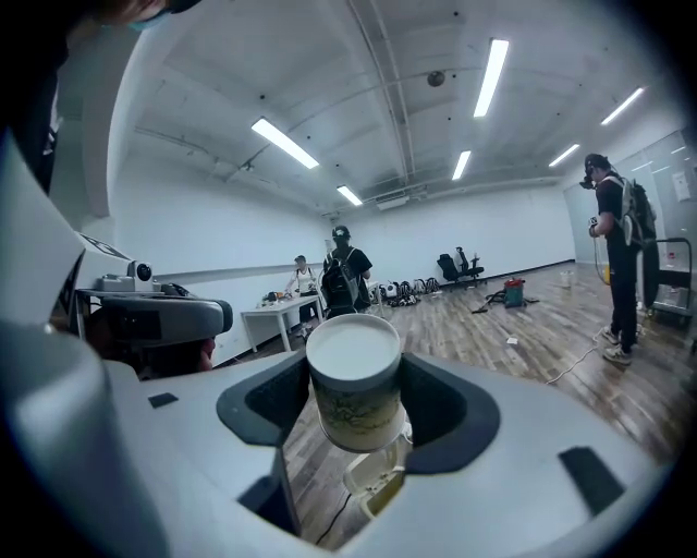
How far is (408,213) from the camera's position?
4.946 metres

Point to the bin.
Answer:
(376, 482)

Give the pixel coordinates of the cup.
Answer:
(354, 385)

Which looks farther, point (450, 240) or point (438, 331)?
point (450, 240)

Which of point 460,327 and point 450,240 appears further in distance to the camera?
point 450,240

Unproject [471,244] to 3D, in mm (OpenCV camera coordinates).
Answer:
(3561, -881, 4323)

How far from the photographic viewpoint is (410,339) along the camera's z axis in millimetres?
2136

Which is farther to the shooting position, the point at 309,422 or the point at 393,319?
the point at 393,319

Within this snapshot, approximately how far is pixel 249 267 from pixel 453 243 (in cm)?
532.4

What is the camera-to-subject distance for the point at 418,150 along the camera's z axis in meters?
3.241

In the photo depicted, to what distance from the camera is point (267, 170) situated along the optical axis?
2.760m

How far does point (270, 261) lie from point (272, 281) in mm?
433

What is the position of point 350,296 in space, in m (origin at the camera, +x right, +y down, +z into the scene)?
(-0.027, 0.212, 1.495)

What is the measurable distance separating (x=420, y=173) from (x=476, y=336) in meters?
4.440

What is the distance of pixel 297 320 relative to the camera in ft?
12.010

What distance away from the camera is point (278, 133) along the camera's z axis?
1515mm

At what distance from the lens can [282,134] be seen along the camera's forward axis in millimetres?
1556

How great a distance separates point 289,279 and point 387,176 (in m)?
3.737

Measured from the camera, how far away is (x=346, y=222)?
5.778 meters
